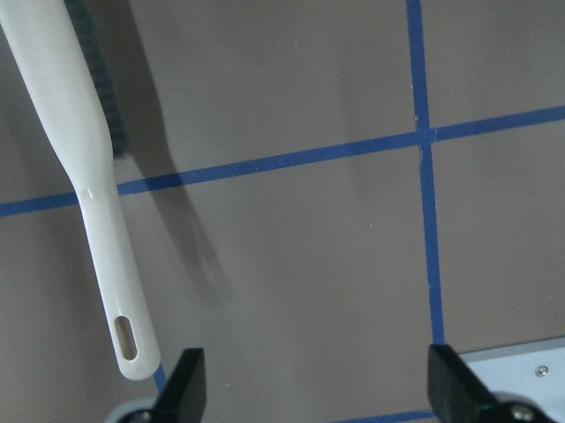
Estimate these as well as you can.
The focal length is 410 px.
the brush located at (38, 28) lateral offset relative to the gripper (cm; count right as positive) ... -15
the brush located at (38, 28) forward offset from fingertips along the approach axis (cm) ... 9
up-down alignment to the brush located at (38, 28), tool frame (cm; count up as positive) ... +16
